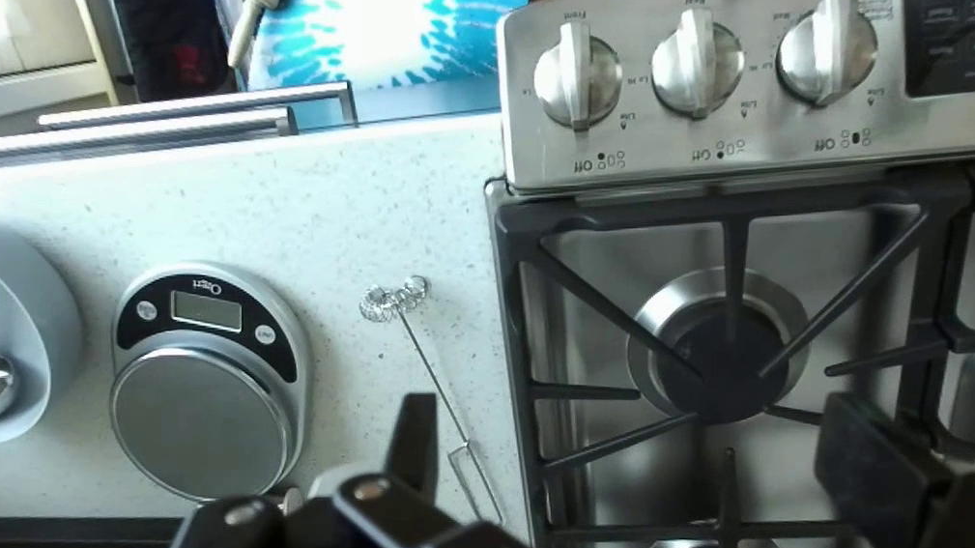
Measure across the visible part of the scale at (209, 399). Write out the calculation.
Physical size ~ 14.4 cm
Edge pixels: (115, 379), (311, 385)
Size in pixels = sqrt((311 - 115)**2 + (385 - 379)**2) = 196 px
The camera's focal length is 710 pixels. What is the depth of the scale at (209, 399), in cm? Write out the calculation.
Distance = focal length * physical size / size in pixels = 710 * 14.4 / 196 = 52.2 cm
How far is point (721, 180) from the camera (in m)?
0.431
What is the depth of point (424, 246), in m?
0.500
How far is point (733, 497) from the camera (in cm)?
51.7
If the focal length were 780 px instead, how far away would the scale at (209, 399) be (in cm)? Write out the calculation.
Distance = focal length * physical size / size in pixels = 780 * 14.4 / 196 = 57.3 cm
